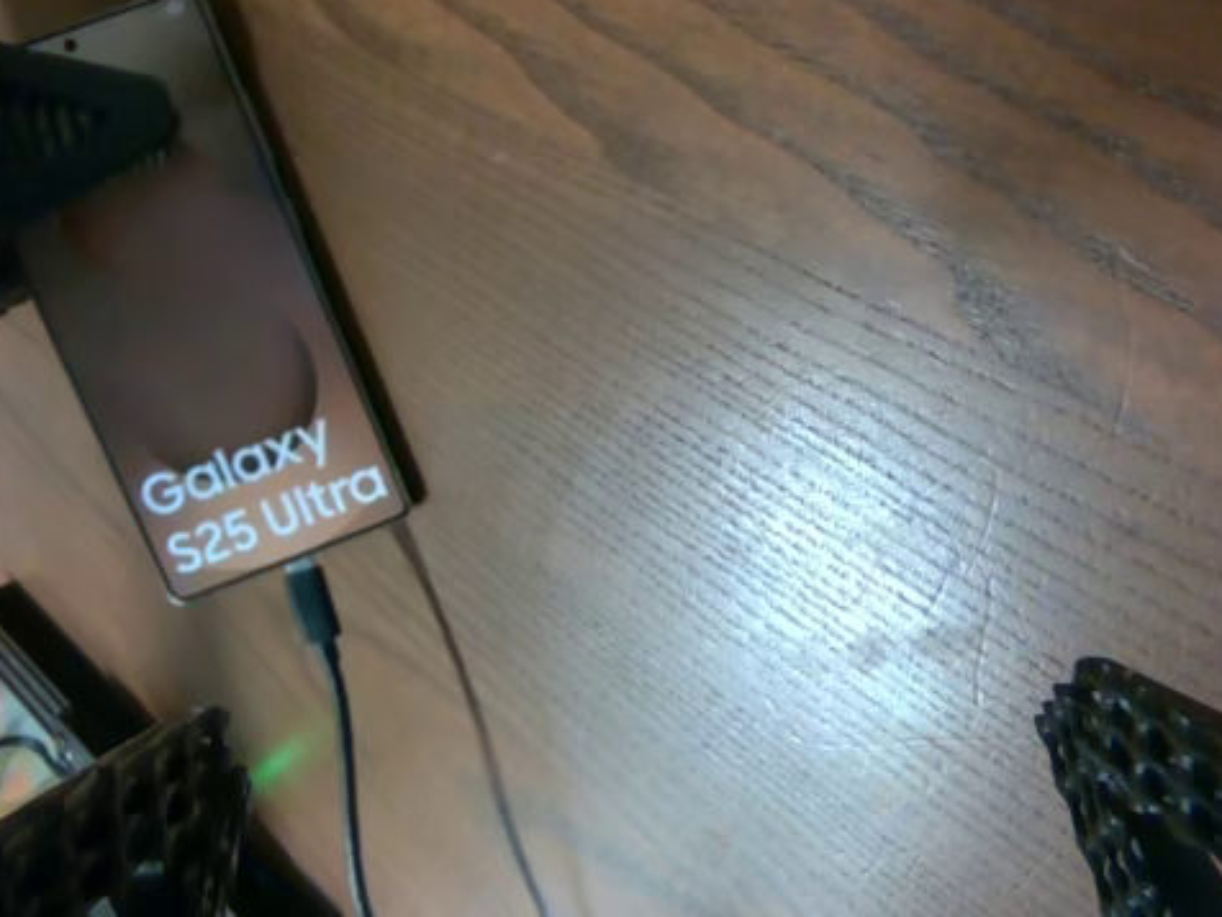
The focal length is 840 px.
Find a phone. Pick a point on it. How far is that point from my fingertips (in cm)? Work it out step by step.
Where the fingertips would meet: pixel (609, 757), depth ≈ 9.5 cm
Phone: pixel (170, 265), depth ≈ 23.6 cm
Forward = object depth − fingertip depth = 23.6 − 9.5 = 14.1 cm
Right of the fingertips ≈ -12.5 cm
Down from the fingertips ≈ -8.8 cm
Straight-line distance = √(forward² + right² + down²) = √(14.1² + (-12.5)² + (-8.8)²) = 20.8 cm
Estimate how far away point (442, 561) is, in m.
0.260
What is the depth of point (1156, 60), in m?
0.124
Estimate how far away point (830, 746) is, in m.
0.200
